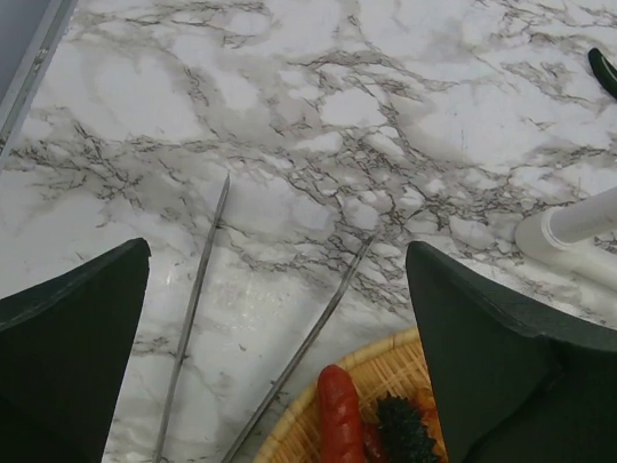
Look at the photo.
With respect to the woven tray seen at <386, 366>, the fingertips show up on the left side of the frame.
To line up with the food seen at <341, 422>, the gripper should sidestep right.
